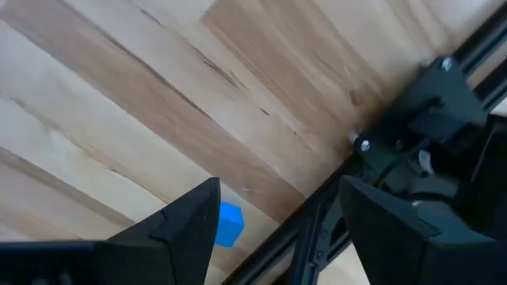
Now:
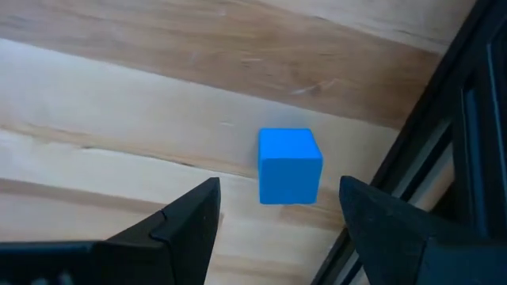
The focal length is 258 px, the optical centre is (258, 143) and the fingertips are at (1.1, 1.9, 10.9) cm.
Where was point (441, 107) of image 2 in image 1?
[299, 220]
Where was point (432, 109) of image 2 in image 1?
[296, 220]
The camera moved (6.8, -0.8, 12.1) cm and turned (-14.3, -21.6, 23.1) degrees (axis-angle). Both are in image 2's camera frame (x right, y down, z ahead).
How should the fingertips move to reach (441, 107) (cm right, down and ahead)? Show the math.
In image 1: (299, 220)
Lens distortion: small, but there's too little parallax to triangulate reliably
Depth by eye ≈ 13.2 cm
Right of the camera = (x − centre x) × depth ÷ focal length = (441 − 258) × 13.2 ÷ 258 = 9.4 cm
Down from the camera = (y − centre y) × depth ÷ focal length = (107 − 143) × 13.2 ÷ 258 = -1.8 cm
Offset = (right, down, depth) − fingertips = (9.4, -1.8, 13.2) − (1.1, 1.9, 10.9) = (8.3, -3.7, 2.3) cm
Between the fingers? no
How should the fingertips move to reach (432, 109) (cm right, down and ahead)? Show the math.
In image 1: (296, 220)
Lens distortion: small, but there's too little parallax to triangulate reliably
Depth by eye ≈ 13.6 cm
Right of the camera = (x − centre x) × depth ÷ focal length = (432 − 258) × 13.6 ÷ 258 = 9.2 cm
Down from the camera = (y − centre y) × depth ÷ focal length = (109 − 143) × 13.6 ÷ 258 = -1.8 cm
Offset = (right, down, depth) − fingertips = (9.2, -1.8, 13.6) − (1.1, 1.9, 10.9) = (8.1, -3.7, 2.7) cm
Between the fingers? no
